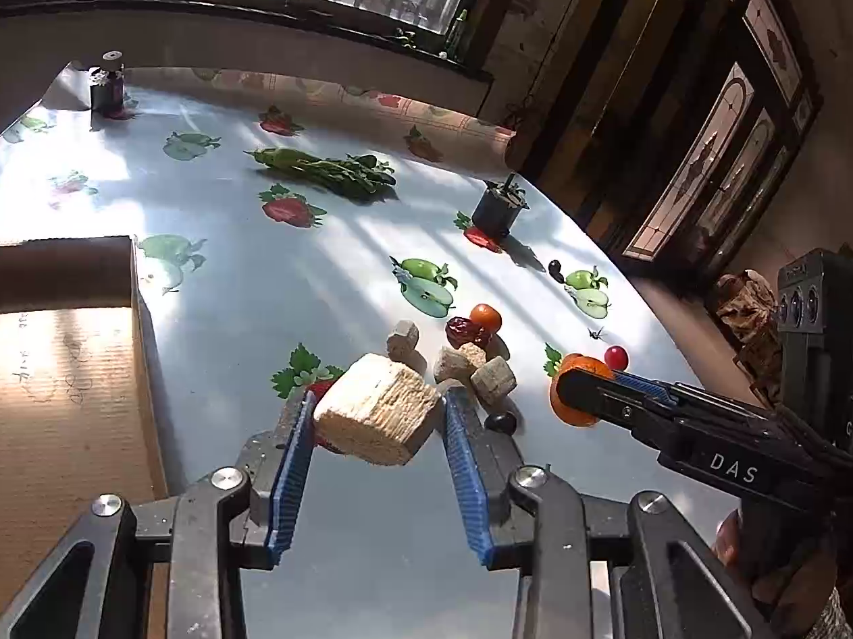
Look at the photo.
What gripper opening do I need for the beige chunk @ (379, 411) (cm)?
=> 2.9 cm
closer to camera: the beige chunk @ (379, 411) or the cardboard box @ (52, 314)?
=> the beige chunk
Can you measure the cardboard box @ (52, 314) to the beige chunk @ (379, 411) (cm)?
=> 28.5 cm
